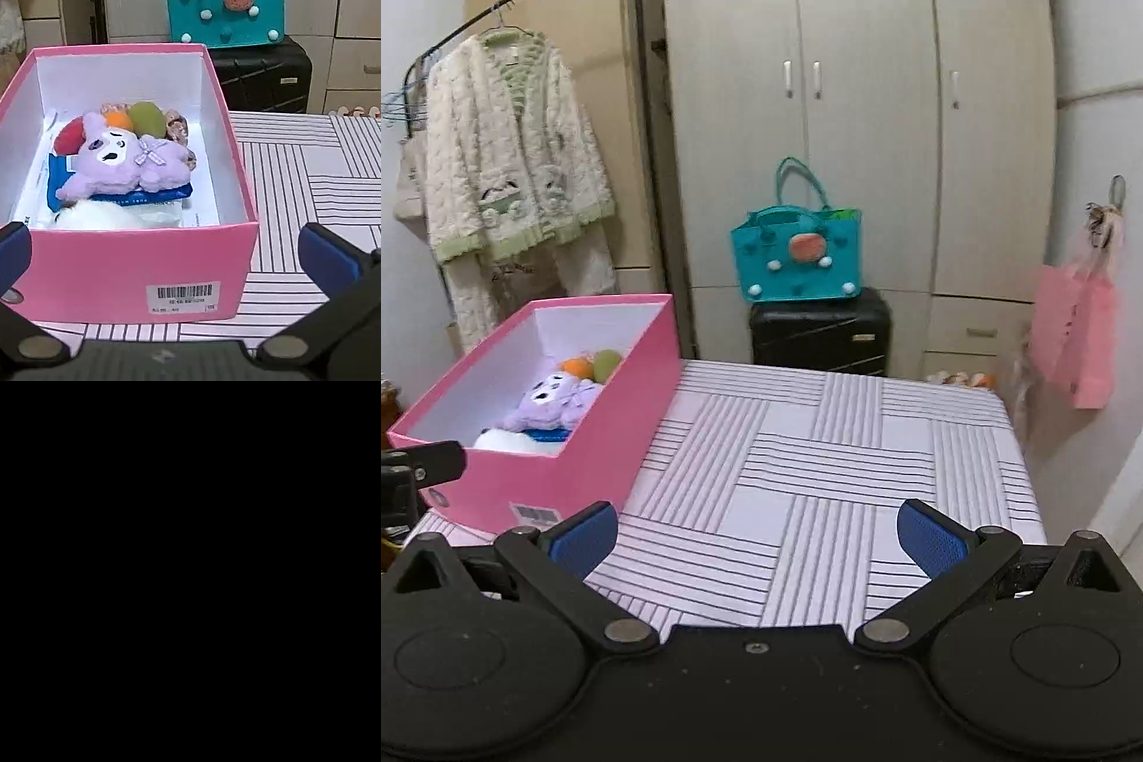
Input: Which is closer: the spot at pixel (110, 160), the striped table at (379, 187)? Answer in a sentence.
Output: Of the spot at pixel (110, 160) and the striped table at (379, 187), nearest the camera position is the spot at pixel (110, 160).
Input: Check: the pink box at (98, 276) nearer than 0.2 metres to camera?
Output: no
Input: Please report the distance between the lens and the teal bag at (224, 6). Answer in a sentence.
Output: The distance from the camera to the teal bag at (224, 6) is 0.959 metres.
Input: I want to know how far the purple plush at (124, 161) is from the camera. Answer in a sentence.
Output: Looking through the camera, the purple plush at (124, 161) is about 0.362 metres away.
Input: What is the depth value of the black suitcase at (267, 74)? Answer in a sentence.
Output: Relative to the camera, the black suitcase at (267, 74) sits at a depth of 1.035 metres.
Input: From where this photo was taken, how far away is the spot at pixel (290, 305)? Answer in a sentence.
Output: The camera sees the spot at pixel (290, 305) at a depth of 0.332 metres.
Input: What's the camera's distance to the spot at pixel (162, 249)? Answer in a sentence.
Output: The depth at the spot at pixel (162, 249) is 0.253 metres.
